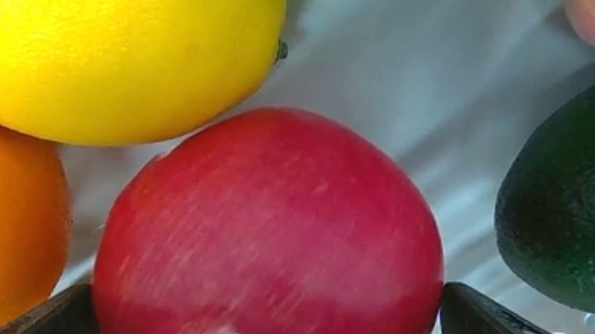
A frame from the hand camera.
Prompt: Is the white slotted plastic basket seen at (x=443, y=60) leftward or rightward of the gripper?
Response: right

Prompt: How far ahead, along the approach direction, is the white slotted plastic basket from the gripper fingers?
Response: 0.061 m

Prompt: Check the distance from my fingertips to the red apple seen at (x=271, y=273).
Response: 0.035 m

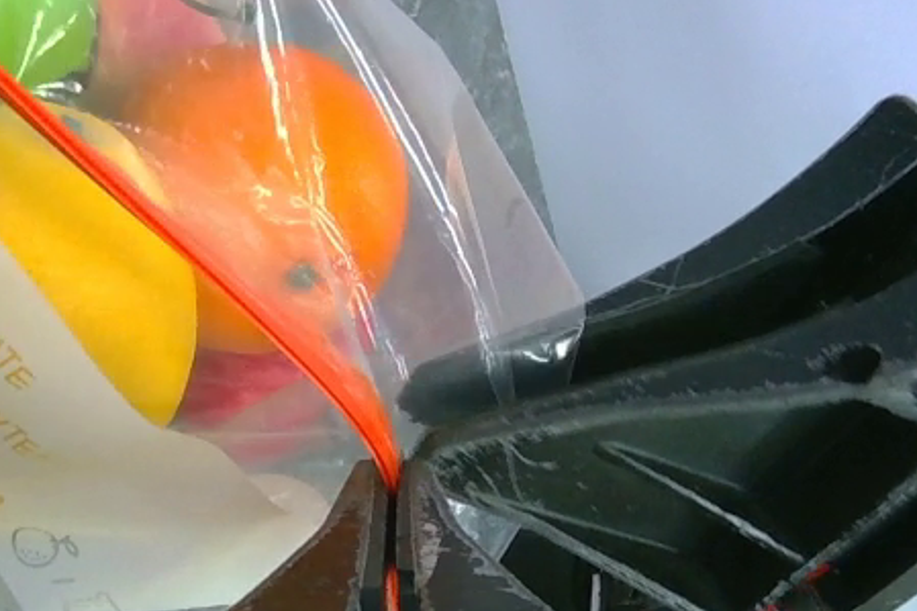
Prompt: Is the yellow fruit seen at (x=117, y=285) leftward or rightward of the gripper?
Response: left

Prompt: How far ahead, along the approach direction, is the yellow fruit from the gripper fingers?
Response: 0.030 m

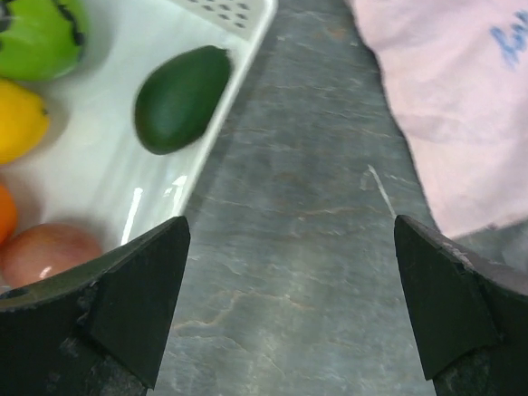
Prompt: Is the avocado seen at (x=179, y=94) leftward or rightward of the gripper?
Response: left

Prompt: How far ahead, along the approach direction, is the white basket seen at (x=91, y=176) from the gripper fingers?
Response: 0.111 m

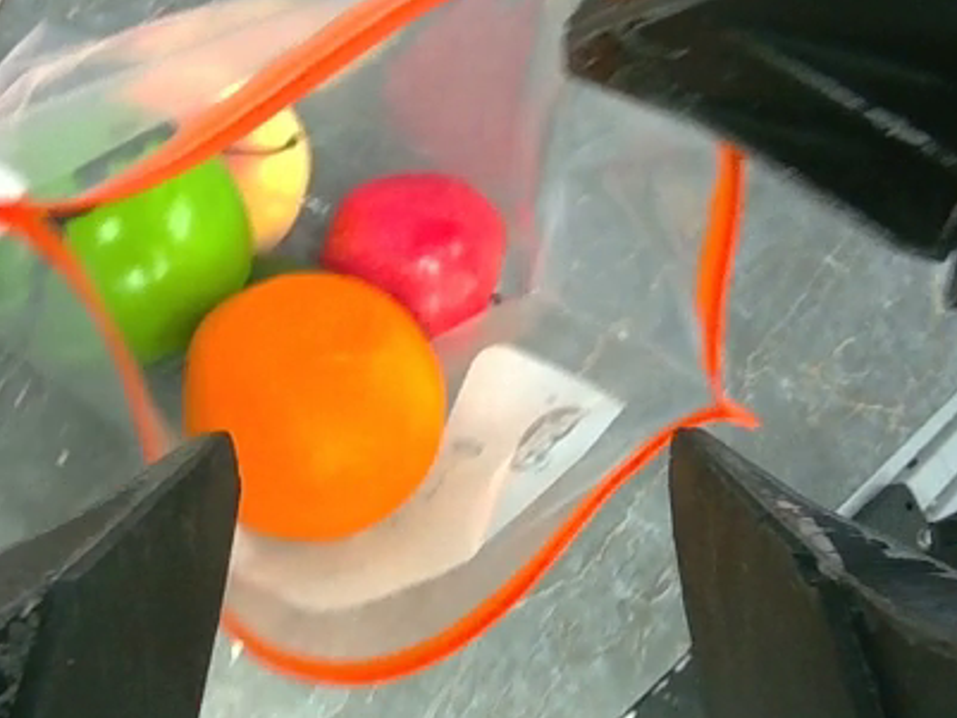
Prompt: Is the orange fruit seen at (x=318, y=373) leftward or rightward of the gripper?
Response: left

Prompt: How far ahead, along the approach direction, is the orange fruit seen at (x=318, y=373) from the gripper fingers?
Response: 0.072 m

